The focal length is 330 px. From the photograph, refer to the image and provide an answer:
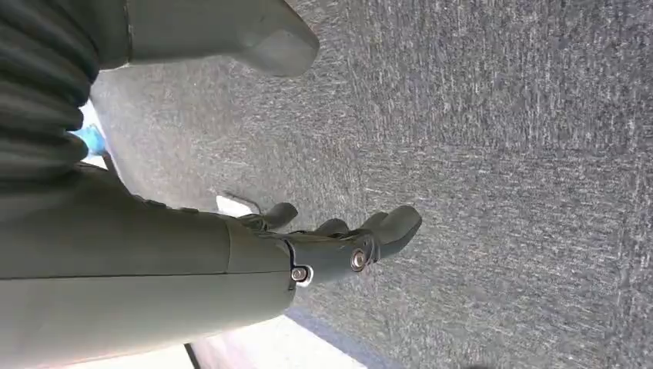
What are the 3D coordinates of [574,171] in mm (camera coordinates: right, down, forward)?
(376, -23, 501)

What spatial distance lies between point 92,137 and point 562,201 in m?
2.70

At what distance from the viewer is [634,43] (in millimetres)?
407

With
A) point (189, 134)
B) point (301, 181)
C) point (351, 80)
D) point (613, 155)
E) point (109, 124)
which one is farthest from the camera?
point (109, 124)

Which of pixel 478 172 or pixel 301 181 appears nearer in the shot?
pixel 478 172

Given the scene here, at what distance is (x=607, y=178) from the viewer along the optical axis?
47.8 centimetres

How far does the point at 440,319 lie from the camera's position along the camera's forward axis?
0.79 m

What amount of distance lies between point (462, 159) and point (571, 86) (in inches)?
7.85

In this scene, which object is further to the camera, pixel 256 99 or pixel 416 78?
pixel 256 99

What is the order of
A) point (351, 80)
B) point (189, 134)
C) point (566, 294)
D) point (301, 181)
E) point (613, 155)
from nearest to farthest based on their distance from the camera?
point (613, 155)
point (566, 294)
point (351, 80)
point (301, 181)
point (189, 134)

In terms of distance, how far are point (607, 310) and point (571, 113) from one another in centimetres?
33.6

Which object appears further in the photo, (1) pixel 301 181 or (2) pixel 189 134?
(2) pixel 189 134

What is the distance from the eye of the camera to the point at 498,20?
0.49 m

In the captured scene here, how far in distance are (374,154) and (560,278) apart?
41.8cm

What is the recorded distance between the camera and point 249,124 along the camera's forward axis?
3.451 feet

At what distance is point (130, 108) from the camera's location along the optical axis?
5.836ft

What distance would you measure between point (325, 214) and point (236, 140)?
0.43 m

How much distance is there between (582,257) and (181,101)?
135.9cm

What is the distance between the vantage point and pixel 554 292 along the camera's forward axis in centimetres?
59.0

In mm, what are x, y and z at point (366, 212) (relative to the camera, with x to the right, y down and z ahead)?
(98, 64, 836)

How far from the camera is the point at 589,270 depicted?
53.9 centimetres

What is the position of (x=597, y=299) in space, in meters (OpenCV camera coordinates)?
(0.448, 0.187, 0.547)

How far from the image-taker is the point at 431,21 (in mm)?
559
